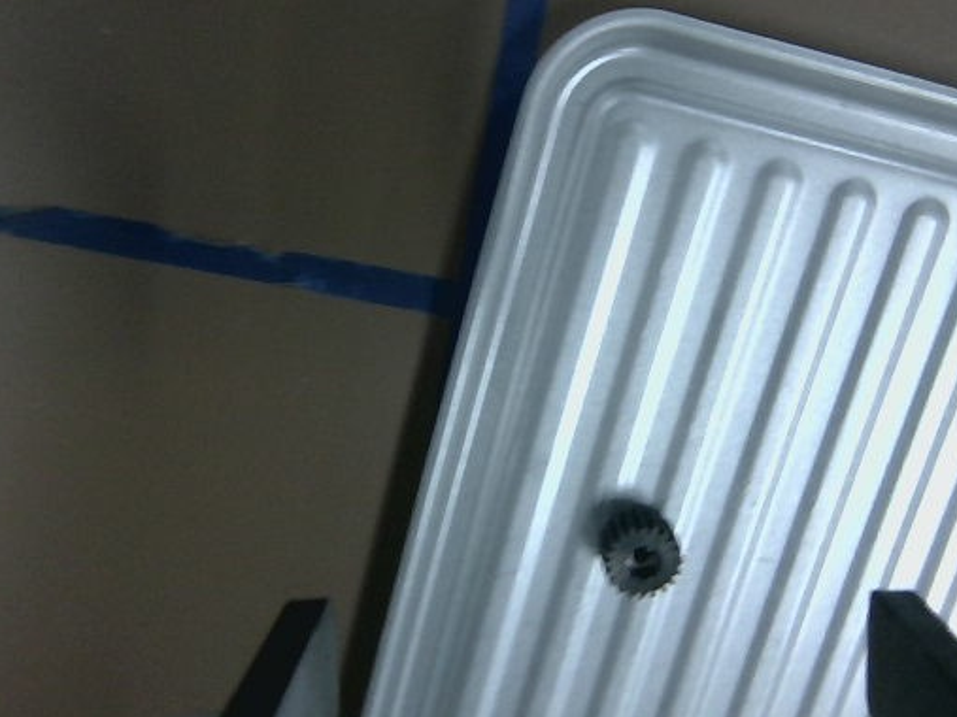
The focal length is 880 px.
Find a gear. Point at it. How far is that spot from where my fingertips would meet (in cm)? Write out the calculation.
Where the fingertips would meet: pixel (595, 616), depth ≈ 16.0 cm
Gear: pixel (637, 544), depth ≈ 23.3 cm
Ahead = object depth − fingertip depth = 23.3 − 16.0 = 7.3 cm
Right of the fingertips ≈ 1.6 cm
Down from the fingertips ≈ 0.7 cm
Distance = √(ahead² + right² + down²) = √(7.3² + 1.6² + 0.7²) = 7.5 cm
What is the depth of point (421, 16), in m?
0.219
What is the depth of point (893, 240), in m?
0.230
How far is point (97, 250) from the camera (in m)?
0.230
